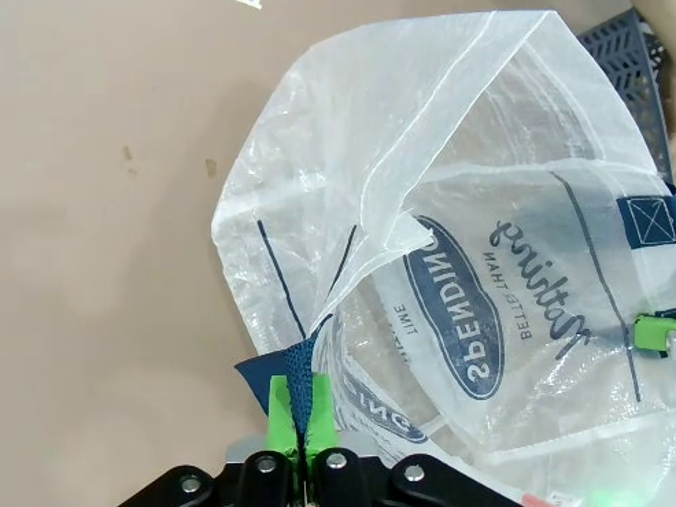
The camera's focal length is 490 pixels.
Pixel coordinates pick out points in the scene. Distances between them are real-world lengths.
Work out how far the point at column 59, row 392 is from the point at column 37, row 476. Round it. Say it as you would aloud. Three inches.
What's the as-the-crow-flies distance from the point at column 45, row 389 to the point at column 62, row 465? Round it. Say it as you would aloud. Two inches.
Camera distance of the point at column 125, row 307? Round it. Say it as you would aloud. Thirteen inches.
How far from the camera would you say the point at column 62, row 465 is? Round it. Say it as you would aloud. Twelve inches.
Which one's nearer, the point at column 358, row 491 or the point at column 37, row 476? The point at column 358, row 491.
